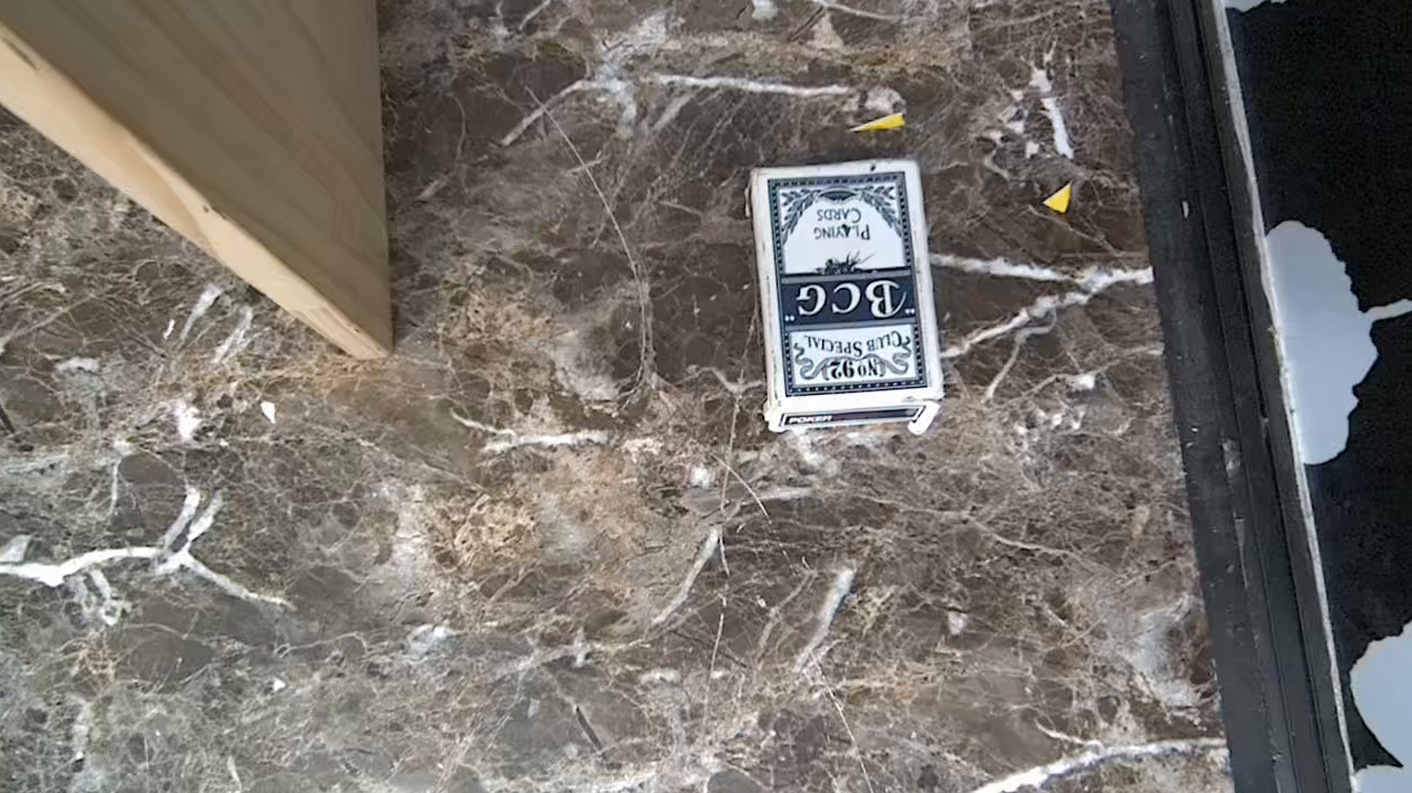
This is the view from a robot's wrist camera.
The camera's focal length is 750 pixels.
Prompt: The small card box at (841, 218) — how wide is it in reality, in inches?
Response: 2.5 inches

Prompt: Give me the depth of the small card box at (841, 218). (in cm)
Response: 28.8 centimetres

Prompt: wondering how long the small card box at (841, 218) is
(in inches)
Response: 3.7 inches

